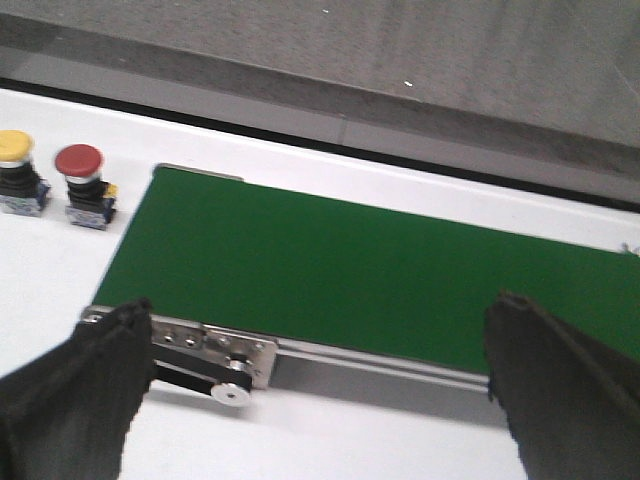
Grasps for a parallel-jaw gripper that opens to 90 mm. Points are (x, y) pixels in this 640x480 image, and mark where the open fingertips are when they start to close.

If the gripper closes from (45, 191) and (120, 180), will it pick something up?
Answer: Yes

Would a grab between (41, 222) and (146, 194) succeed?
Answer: No

